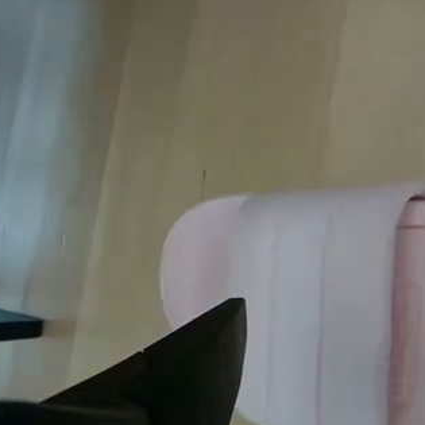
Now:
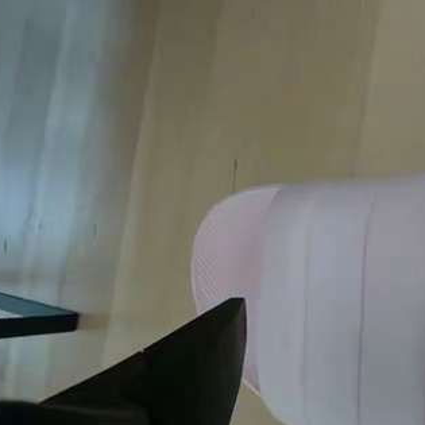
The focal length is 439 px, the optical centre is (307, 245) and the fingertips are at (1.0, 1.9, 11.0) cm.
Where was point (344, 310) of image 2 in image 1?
[305, 312]
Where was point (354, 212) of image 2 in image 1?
[313, 220]
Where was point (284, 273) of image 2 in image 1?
[249, 278]
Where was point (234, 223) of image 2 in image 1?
[202, 231]
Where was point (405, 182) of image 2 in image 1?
[360, 194]
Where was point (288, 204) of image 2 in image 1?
[253, 213]
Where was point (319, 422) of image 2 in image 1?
[282, 417]
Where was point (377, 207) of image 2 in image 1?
[334, 216]
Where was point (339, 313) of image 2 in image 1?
[300, 315]
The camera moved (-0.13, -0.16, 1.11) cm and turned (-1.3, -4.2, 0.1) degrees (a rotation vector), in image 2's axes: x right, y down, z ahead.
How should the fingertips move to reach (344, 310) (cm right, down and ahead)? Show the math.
In image 1: (305, 312)
Lens distortion: small
Corrected for the turn = (305, 312) rotated by (1.3, 4.2, -0.1) degrees = (337, 302)
Shift in y = 302 − 310 = -8 px, too small to triangulate
Depth by eye ≈ 13.1 cm
Right of the camera = (x − centre x) × depth ÷ focal length = (344 − 307) × 13.1 ÷ 439 = 1.1 cm
Down from the camera = (y − centre y) × depth ÷ focal length = (310 − 245) × 13.1 ÷ 439 = 1.9 cm
From the fingertips = (right, down, depth) − fingertips = (1.1, 1.9, 13.1) − (1.0, 1.9, 11.0) = (0.1, 0.0, 2.1) cm
If I closed now, would that point be between the fingertips? no
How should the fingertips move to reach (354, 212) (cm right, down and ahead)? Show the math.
In image 1: (313, 220)
Lens distortion: small
Corrected for the turn = (313, 220) rotated by (1.3, 4.2, -0.1) degrees = (345, 210)
Shift in x = 345 − 354 = -9 px, too small to triangulate
Depth by eye ≈ 13.4 cm
Right of the camera = (x − centre x) × depth ÷ focal length = (354 − 307) × 13.4 ÷ 439 = 1.4 cm
Down from the camera = (y − centre y) × depth ÷ focal length = (212 − 245) × 13.4 ÷ 439 = -1.0 cm
From the fingertips = (right, down, depth) − fingertips = (1.4, -1.0, 13.4) − (1.0, 1.9, 11.0) = (0.4, -2.9, 2.4) cm
If I closed now, would that point be between the fingertips? no
